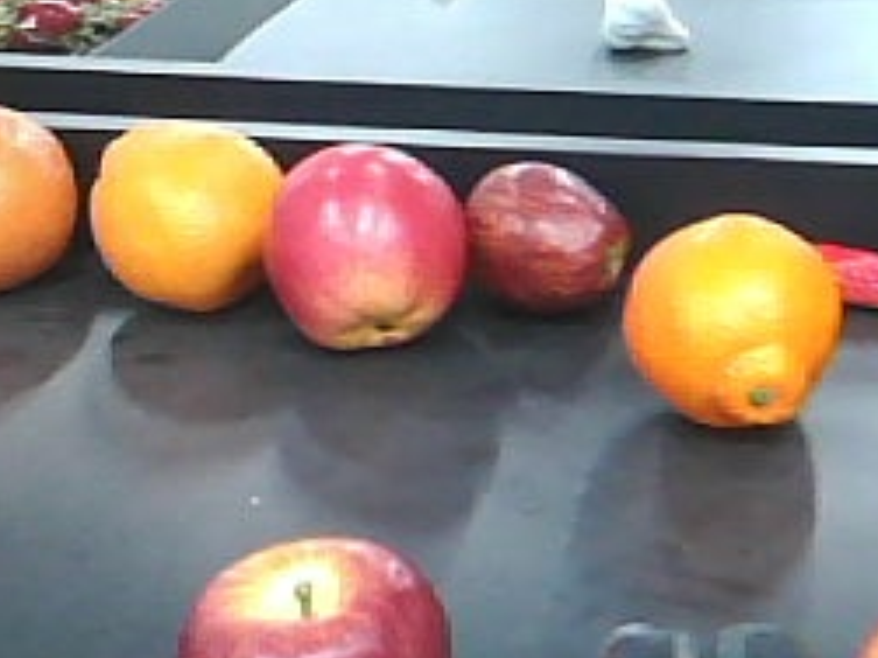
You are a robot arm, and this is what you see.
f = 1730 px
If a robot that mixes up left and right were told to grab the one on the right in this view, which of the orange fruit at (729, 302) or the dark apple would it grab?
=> the dark apple
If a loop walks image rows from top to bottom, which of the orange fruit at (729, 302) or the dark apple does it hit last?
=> the dark apple
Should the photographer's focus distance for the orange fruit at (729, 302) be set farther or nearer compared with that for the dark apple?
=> farther
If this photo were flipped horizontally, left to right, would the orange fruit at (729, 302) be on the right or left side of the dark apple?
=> left
